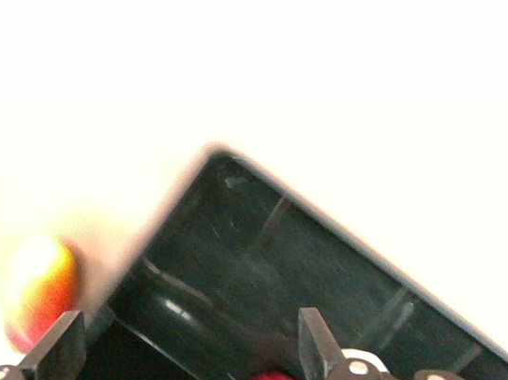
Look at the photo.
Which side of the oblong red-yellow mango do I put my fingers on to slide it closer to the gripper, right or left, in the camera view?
Left
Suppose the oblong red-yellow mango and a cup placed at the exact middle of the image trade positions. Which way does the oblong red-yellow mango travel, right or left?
Right
